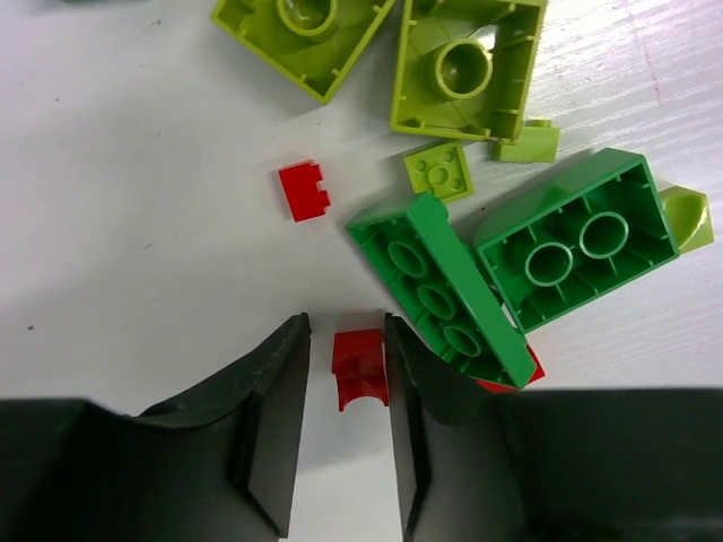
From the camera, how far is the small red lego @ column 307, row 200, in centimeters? 13.0 centimeters
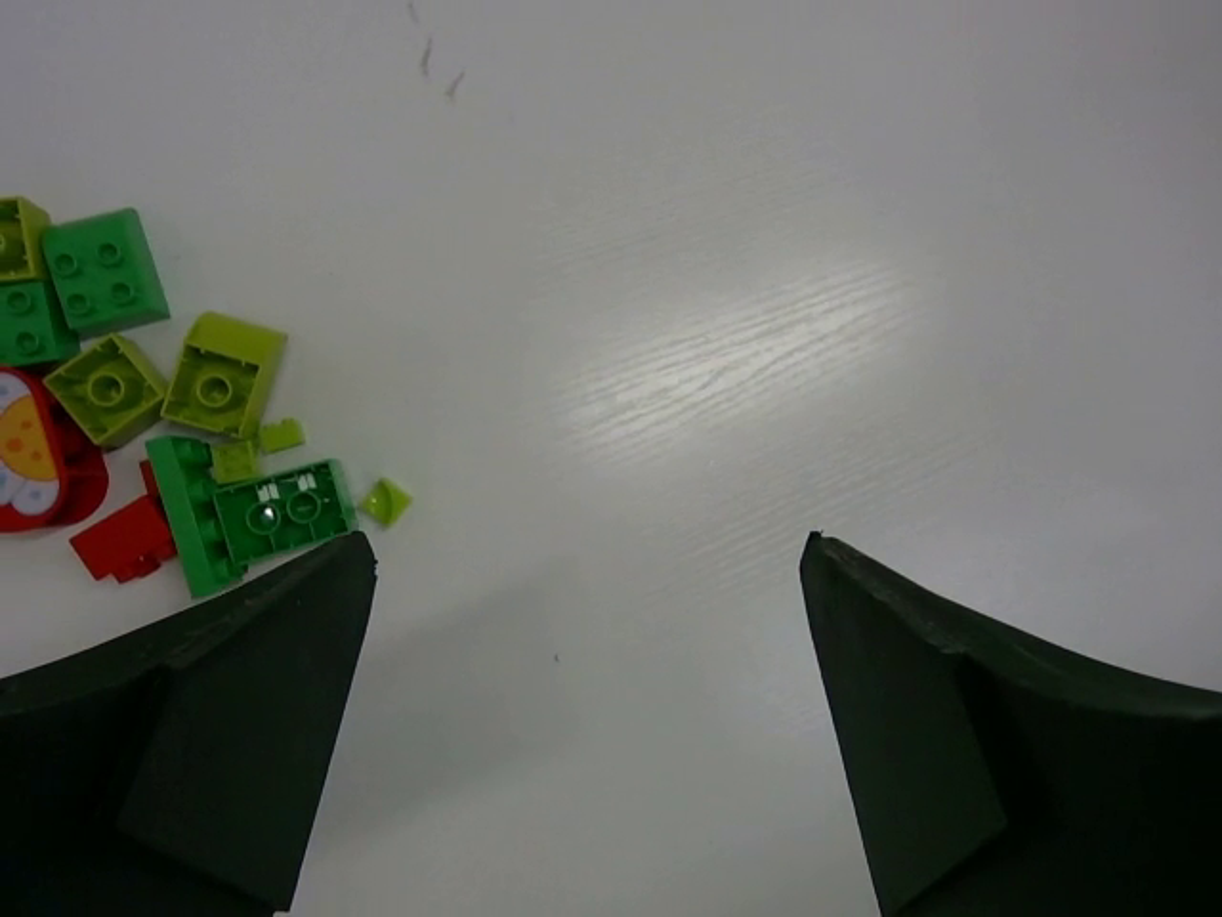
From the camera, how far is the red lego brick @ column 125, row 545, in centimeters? 27.9 centimeters
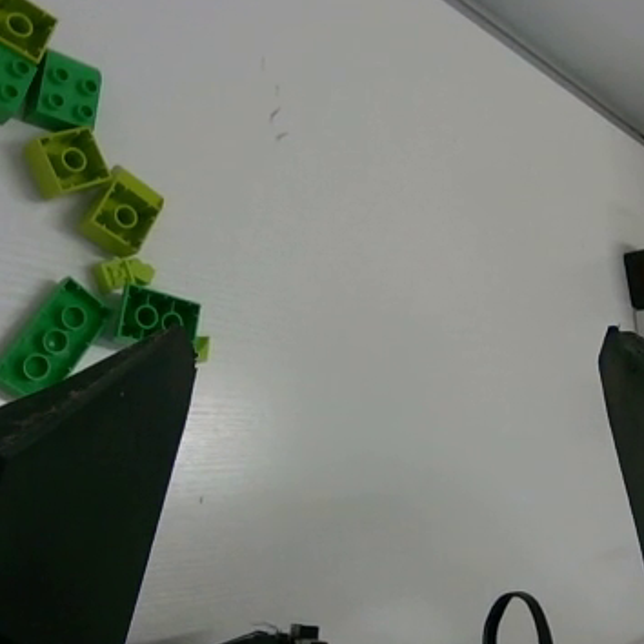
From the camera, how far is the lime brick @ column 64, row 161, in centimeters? 39.3 centimeters
